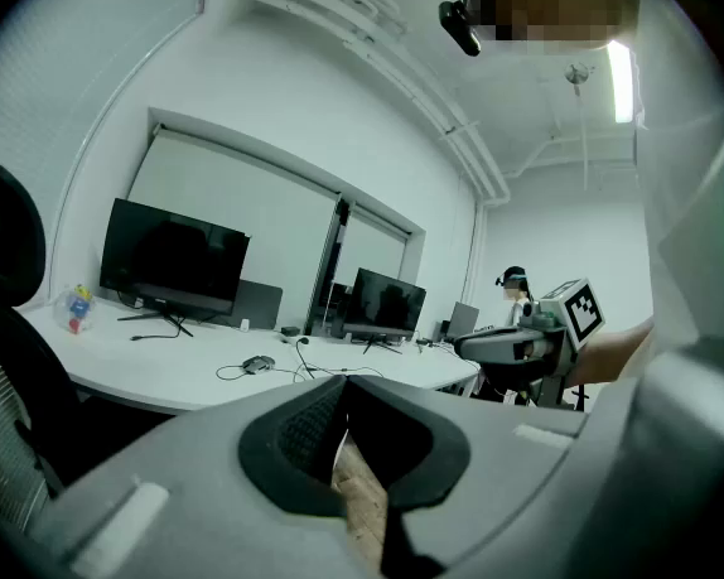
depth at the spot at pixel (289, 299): 3.9 feet
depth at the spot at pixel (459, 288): 7.8 feet
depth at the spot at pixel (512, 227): 7.3 feet
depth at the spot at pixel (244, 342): 2.4 feet
